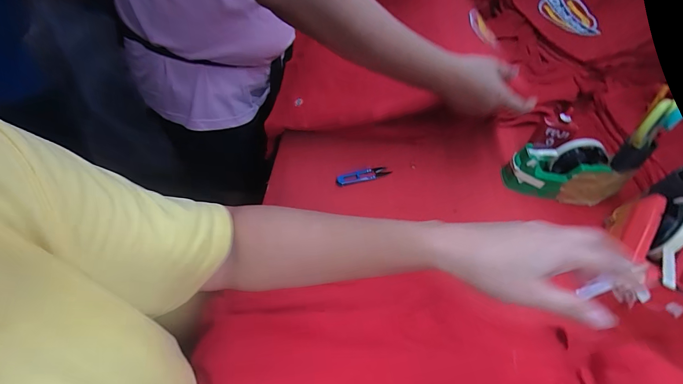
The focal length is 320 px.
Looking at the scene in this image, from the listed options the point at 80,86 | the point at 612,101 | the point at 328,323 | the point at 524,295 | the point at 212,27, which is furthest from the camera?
the point at 80,86

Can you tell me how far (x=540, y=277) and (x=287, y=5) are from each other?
1.711 ft

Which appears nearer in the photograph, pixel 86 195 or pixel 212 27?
pixel 86 195

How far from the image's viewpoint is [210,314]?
38.6cm

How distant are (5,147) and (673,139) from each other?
3.034 feet

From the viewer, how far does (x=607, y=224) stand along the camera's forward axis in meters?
0.53

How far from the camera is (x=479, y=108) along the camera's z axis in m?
0.48

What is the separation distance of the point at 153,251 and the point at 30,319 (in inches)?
2.86

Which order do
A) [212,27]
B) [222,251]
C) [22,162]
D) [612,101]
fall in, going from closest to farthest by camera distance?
1. [22,162]
2. [222,251]
3. [212,27]
4. [612,101]

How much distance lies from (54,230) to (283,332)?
26.5 centimetres

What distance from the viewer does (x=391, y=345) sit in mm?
377

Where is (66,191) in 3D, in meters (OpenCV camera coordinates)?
(-0.154, 0.000, 0.180)

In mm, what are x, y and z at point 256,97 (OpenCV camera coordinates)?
(-205, -226, 772)

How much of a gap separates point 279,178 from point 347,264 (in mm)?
435

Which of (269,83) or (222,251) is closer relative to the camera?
(222,251)

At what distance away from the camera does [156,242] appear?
8.60 inches

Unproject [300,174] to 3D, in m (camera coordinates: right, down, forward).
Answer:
(-0.084, -0.037, 0.666)

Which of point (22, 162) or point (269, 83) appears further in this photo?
point (269, 83)

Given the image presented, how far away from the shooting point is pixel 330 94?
1.976ft

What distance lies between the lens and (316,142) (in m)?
0.61

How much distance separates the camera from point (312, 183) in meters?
0.67

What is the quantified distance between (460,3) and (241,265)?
1061 mm

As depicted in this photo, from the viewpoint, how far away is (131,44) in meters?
0.59
